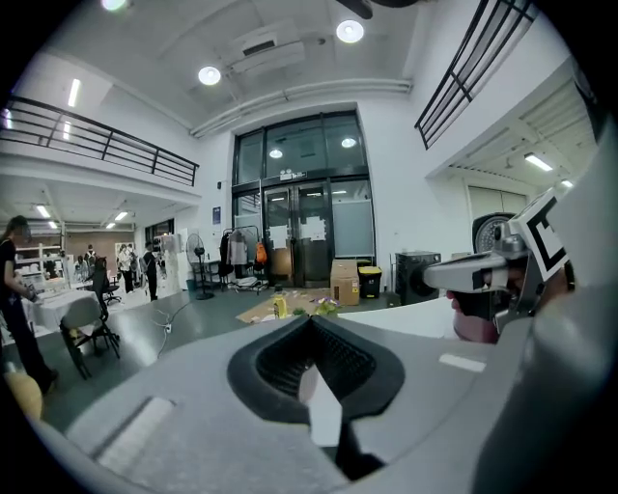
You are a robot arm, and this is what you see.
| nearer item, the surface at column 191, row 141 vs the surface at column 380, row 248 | the surface at column 380, row 248 |
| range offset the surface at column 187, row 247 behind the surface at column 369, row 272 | 0.70 m |
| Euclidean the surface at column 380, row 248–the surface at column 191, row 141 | 5.89 m |
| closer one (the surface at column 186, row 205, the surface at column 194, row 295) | the surface at column 194, row 295 |
